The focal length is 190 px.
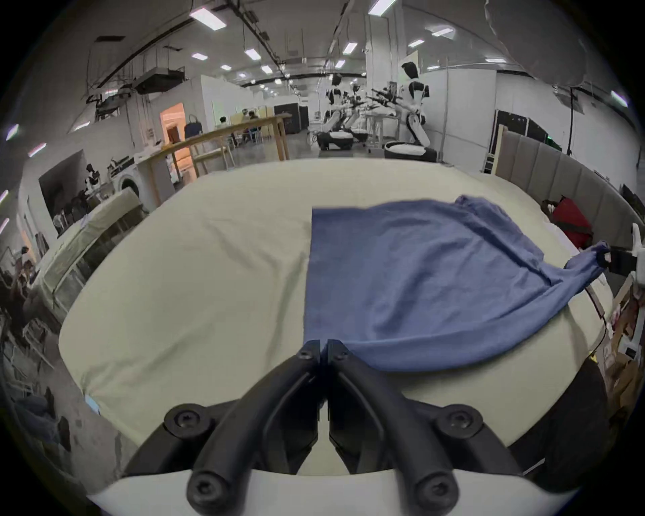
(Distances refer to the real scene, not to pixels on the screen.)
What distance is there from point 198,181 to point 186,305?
985 mm

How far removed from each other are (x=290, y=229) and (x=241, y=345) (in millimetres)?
265

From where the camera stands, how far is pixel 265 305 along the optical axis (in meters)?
0.258

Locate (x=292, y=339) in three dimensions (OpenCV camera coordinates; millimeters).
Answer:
(-37, 99, 218)

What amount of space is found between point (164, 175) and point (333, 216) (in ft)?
8.881

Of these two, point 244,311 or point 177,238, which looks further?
point 177,238

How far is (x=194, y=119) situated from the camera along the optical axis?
4.303 meters

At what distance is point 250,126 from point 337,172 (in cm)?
121.8

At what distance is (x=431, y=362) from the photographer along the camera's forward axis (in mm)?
140

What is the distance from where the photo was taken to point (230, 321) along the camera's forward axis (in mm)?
237

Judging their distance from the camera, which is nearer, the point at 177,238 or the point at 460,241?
the point at 460,241

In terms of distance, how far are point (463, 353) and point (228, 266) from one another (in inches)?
14.73

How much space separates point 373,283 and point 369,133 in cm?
486.1

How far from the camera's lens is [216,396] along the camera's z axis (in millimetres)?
158

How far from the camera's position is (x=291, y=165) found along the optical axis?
879 mm

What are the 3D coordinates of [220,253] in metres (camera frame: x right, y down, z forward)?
(-0.211, -0.012, 0.359)

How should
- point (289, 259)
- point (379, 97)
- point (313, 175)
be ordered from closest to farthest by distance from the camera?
point (289, 259) → point (313, 175) → point (379, 97)

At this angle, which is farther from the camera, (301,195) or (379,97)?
(379,97)

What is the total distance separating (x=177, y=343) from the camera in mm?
205

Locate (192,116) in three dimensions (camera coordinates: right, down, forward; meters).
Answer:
(-4.340, -4.745, 4.203)

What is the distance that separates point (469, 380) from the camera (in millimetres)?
152

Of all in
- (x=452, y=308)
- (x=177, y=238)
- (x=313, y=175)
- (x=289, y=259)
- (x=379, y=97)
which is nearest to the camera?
(x=452, y=308)

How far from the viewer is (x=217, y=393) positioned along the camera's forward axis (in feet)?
0.526
